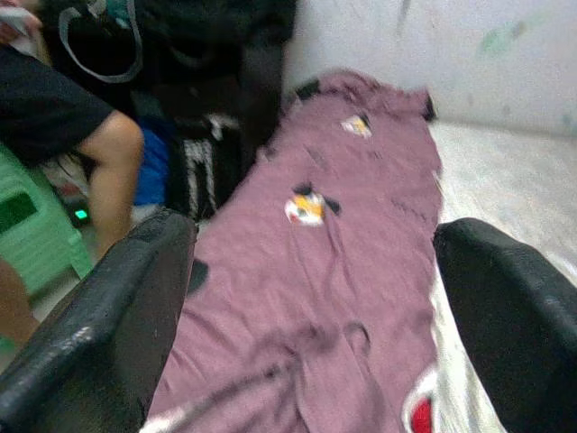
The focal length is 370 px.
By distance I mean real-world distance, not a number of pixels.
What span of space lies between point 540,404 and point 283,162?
0.875 metres

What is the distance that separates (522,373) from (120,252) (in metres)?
0.079

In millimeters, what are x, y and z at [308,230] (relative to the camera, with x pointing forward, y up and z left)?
(694, -33, -40)

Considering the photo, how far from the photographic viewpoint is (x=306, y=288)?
0.558 metres

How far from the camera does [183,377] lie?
0.426 m

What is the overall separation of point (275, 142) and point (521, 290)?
1014mm

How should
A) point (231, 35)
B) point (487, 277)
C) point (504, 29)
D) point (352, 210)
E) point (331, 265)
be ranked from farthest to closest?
point (504, 29)
point (231, 35)
point (352, 210)
point (331, 265)
point (487, 277)

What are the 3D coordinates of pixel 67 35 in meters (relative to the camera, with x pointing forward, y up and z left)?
(1.074, 0.516, 0.643)

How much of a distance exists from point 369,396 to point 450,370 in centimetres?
18.0

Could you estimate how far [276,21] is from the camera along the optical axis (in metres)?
1.003

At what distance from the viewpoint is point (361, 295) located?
0.545 meters

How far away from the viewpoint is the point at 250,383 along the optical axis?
14.97 inches

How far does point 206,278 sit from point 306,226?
22.3 centimetres

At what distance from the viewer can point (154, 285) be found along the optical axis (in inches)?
2.82

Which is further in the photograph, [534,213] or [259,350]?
[534,213]

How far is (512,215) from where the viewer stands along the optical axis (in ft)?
2.663

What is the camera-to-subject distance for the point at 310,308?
1.701 feet

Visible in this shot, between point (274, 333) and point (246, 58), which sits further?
point (246, 58)

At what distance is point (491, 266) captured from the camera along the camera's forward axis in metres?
0.076

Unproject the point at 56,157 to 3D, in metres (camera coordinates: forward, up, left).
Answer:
(0.893, 0.134, 0.562)

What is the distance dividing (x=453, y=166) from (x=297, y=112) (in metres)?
0.519

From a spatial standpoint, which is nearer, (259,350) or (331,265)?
(259,350)

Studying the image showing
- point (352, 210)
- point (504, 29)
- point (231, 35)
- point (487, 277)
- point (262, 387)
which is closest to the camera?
point (487, 277)
